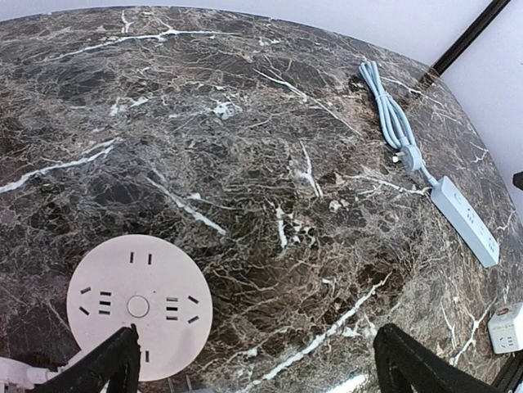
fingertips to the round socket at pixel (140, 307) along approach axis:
5.7cm.
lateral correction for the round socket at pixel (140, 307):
Left.
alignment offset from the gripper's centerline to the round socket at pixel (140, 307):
7.7cm left and 4.4cm down.
